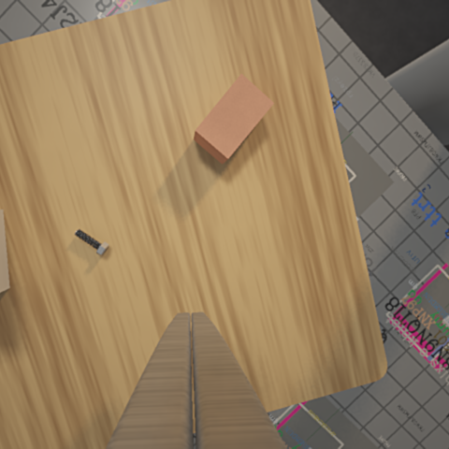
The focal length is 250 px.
Is 2 inches more than the distance from the fingertips to the block at (232, 119)? Answer yes or no.
No.

Does the ray from the fingers go within 2 inches of the bolt? Answer yes or no.
No.

How far is the fingertip position from the surface at (409, 67)?
12.1 inches.

How far does the hand have to reach forward to get level with the bolt?
1.4 inches forward.

Looking through the gripper camera, what's the vertical distance between the gripper's aim line and the surface at (283, 21)?
Go 7.9 inches up.

Please estimate how far the surface at (283, 21) lies ahead of the gripper tips along its pointing axis.
About 1.9 inches.

Relative to my fingertips, how far to the side is the surface at (283, 21)?
Close to 2.7 inches right.

